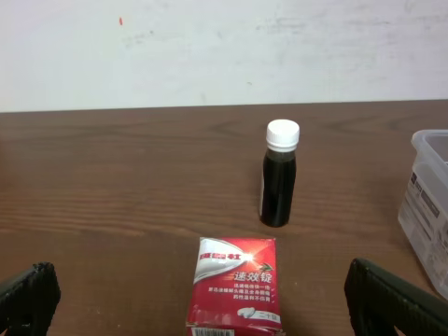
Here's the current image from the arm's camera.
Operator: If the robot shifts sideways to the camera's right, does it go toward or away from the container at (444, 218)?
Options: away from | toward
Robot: toward
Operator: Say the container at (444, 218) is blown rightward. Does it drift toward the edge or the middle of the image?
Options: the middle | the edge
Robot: the edge
